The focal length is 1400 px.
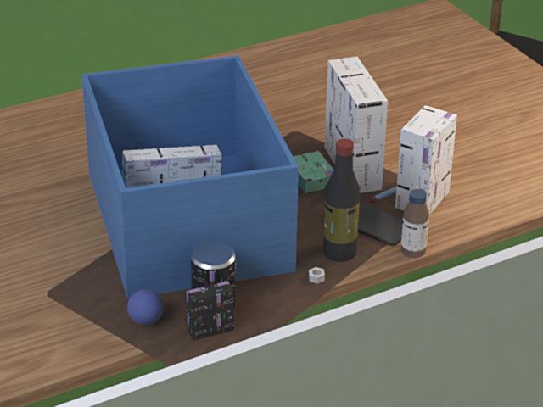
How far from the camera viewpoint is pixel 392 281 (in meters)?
3.755

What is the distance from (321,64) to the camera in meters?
3.086

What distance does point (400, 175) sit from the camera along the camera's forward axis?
2589mm

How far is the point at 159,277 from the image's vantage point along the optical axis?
7.862 feet

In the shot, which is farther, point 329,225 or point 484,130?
point 484,130

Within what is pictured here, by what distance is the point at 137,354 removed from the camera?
7.505 feet

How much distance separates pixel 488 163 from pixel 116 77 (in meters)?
0.749

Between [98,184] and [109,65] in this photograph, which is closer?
[98,184]

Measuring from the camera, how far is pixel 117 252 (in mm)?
2446

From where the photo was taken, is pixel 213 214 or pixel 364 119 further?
pixel 364 119

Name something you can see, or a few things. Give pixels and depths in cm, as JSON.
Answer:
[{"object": "nut", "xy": [316, 275], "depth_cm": 246.1}]

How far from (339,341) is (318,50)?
51.97 inches

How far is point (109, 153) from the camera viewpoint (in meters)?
2.372

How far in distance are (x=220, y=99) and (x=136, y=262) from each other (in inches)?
18.25

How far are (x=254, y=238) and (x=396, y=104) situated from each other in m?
0.673

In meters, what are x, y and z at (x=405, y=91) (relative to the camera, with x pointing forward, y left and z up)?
(2.993, -0.285, 0.238)

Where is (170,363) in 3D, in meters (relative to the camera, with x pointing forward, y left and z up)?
(2.267, 0.162, -0.258)

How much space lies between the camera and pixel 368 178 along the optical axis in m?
2.660
